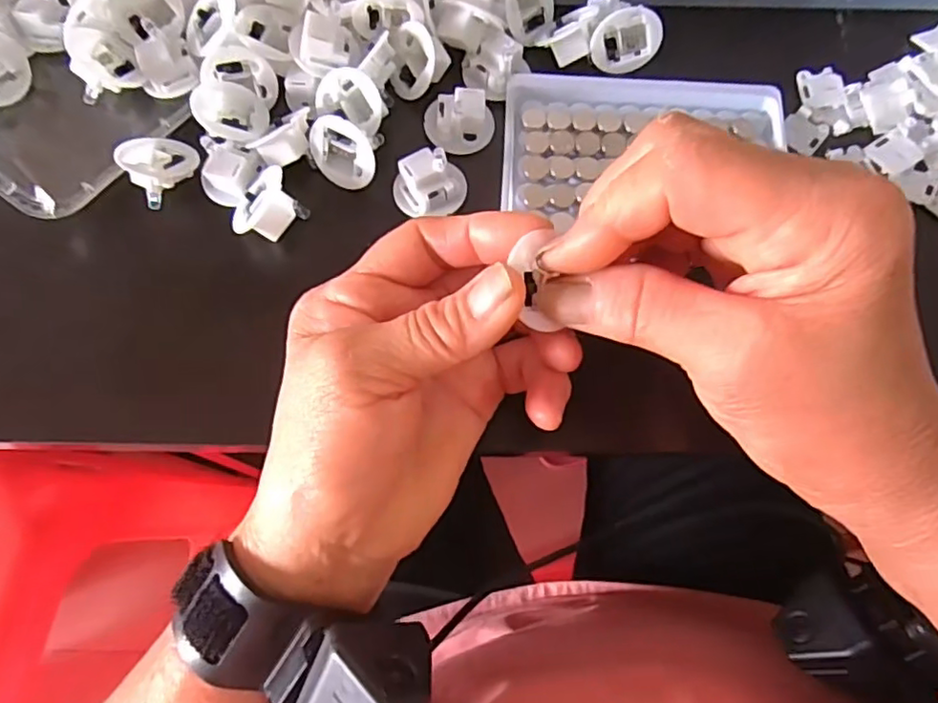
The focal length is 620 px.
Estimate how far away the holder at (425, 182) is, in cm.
27.6
